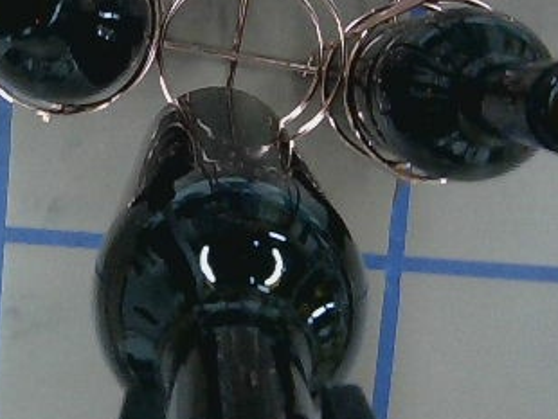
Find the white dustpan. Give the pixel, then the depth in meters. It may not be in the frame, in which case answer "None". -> None
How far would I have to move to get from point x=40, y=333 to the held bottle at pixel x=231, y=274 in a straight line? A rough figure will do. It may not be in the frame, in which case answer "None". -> 0.33 metres
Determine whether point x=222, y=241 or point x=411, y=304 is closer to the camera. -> point x=222, y=241
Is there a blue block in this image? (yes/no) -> no
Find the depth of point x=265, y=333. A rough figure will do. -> 0.18 metres
